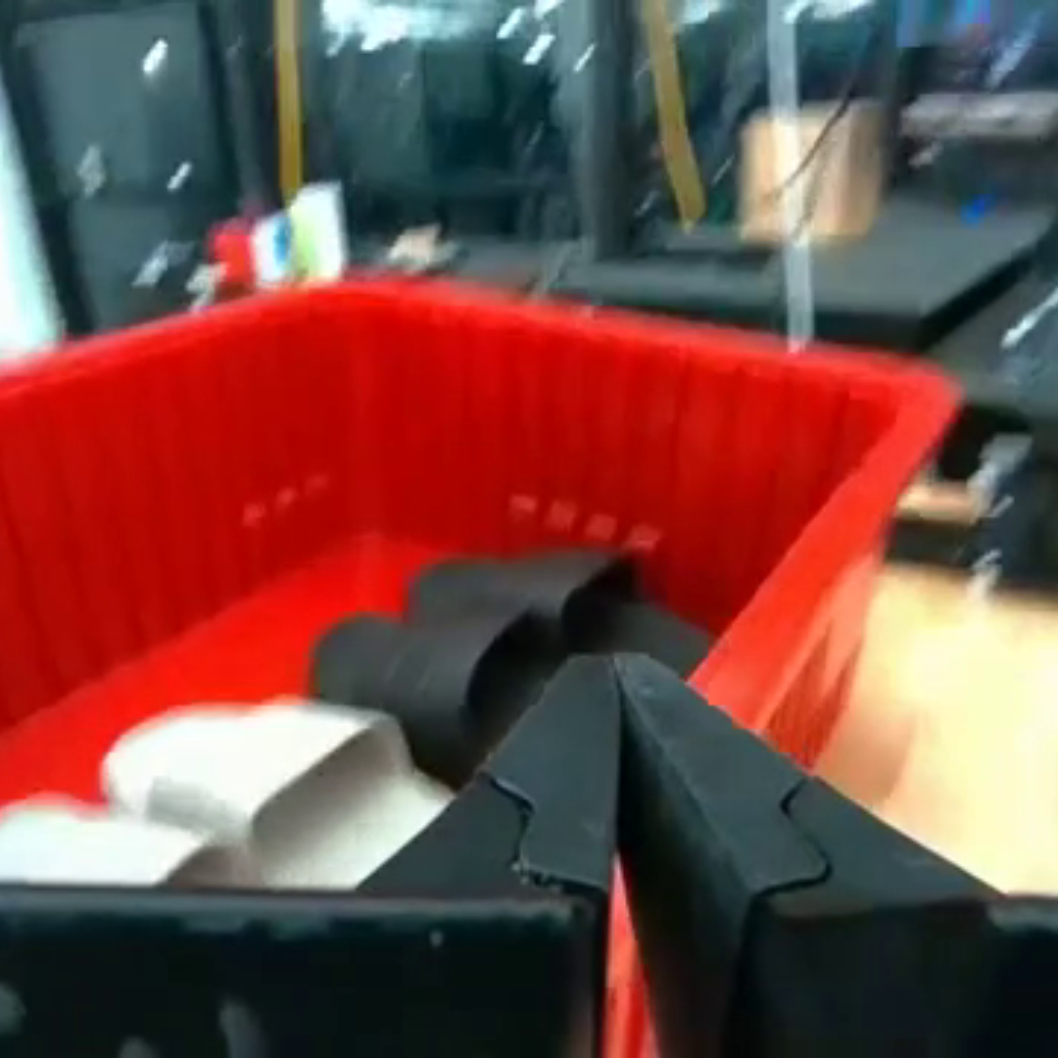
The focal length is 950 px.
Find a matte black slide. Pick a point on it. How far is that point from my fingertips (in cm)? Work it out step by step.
Where the fingertips would meet: pixel (594, 703), depth ≈ 11.0 cm
Matte black slide: pixel (571, 586), depth ≈ 57.2 cm
Ahead = object depth − fingertip depth = 57.2 − 11.0 = 46.2 cm
Right of the fingertips ≈ 2.9 cm
Down from the fingertips ≈ 1.0 cm
Straight-line distance = √(ahead² + right² + down²) = √(46.2² + 2.9² + 1.0²) = 46.3 cm
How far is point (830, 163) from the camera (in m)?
1.241
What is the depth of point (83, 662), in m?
0.575
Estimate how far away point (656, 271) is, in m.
1.182
